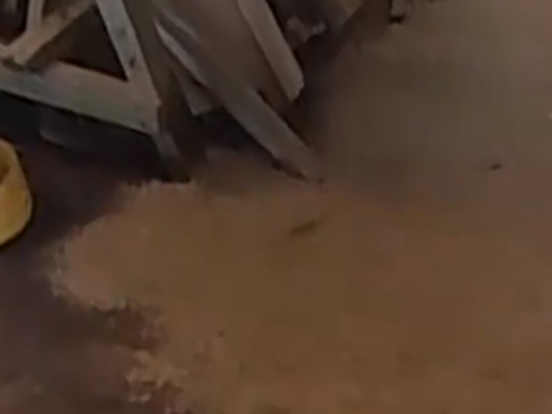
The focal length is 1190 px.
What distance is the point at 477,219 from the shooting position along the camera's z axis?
1810 mm

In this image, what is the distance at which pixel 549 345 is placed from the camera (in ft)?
5.072

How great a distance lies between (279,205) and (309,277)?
0.123 m

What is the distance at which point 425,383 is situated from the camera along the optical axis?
1.607 meters

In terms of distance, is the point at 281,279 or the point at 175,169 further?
the point at 175,169

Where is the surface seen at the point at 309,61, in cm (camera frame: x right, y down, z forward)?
(5.6, -24.2, 200.0)

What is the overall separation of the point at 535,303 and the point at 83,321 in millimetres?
619

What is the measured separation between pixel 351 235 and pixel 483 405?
296mm

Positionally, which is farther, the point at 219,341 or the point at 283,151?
the point at 283,151

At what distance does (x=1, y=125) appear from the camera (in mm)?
1932

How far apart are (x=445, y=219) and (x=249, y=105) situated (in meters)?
0.381

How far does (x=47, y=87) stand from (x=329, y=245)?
0.499m

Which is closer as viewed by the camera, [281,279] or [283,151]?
[281,279]

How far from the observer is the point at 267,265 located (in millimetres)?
1663

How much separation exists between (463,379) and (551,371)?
0.403 ft

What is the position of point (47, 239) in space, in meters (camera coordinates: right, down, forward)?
(-0.327, 0.047, 1.795)

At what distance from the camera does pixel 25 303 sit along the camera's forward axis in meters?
1.722

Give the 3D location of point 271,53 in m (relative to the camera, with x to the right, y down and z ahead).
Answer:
(-0.006, -0.248, 1.956)

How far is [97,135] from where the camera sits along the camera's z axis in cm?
186.7

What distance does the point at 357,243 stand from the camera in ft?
5.420

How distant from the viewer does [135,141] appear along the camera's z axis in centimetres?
184.3
